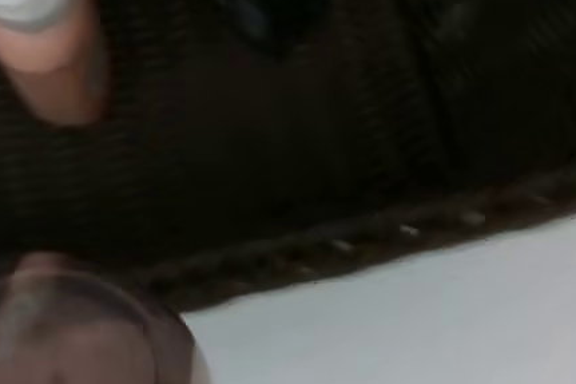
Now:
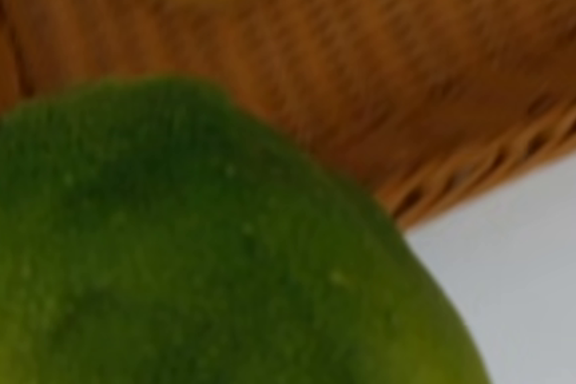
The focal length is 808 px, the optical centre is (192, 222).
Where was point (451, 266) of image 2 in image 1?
out of view
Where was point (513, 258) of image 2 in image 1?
out of view
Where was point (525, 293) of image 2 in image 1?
out of view
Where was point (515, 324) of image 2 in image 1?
out of view
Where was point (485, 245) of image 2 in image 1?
out of view
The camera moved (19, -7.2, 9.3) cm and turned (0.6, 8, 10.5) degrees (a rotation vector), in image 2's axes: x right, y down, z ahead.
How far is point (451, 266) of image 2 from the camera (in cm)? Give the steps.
Same point in image 1: out of view, so can't triangulate
Depth by eye: about 28.1 cm
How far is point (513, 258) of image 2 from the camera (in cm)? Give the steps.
Same point in image 1: out of view, so can't triangulate
Depth by eye: about 28.4 cm
